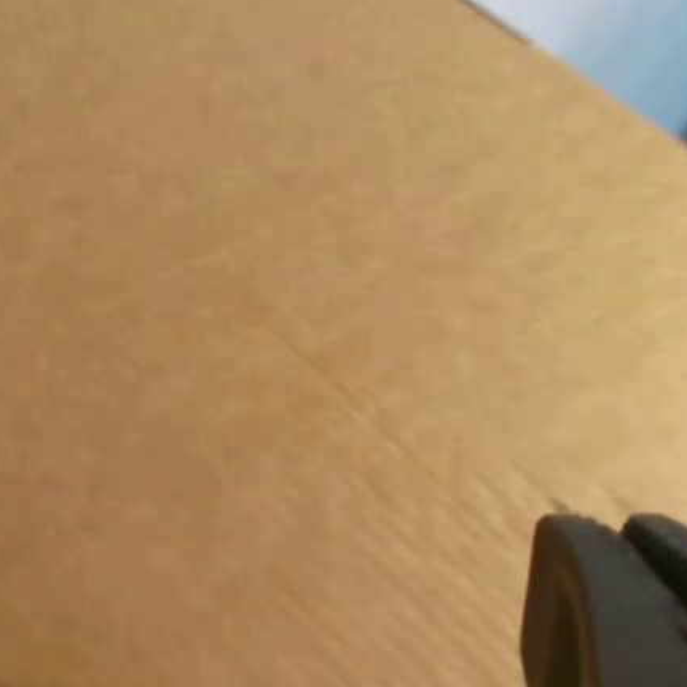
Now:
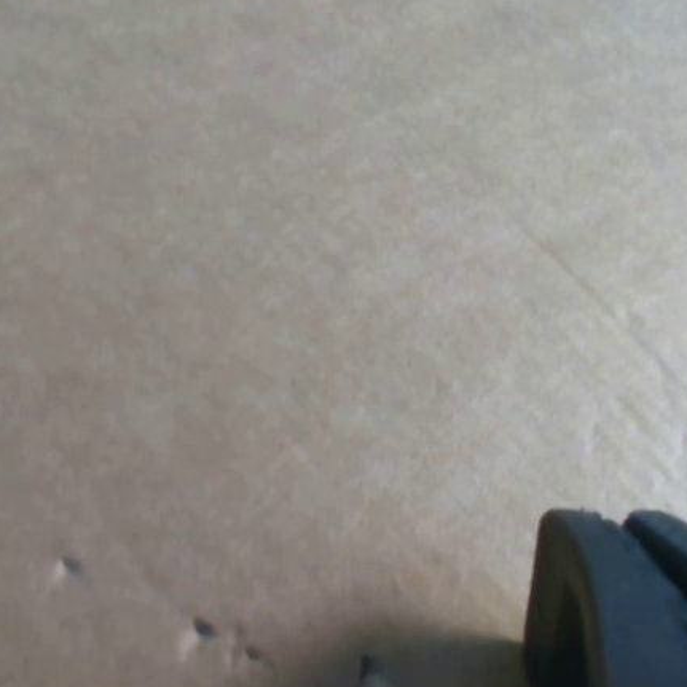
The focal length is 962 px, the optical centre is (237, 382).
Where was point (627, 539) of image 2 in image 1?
on the gripper
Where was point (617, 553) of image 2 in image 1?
on the gripper
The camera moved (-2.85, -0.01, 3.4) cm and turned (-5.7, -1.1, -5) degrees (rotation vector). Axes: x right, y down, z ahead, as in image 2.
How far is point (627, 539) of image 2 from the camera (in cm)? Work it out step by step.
In image 1: it moves with the camera, so can't triangulate
Depth: about 10.7 cm
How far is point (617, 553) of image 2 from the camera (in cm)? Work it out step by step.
In image 1: it moves with the camera, so can't triangulate
Depth: about 10.3 cm
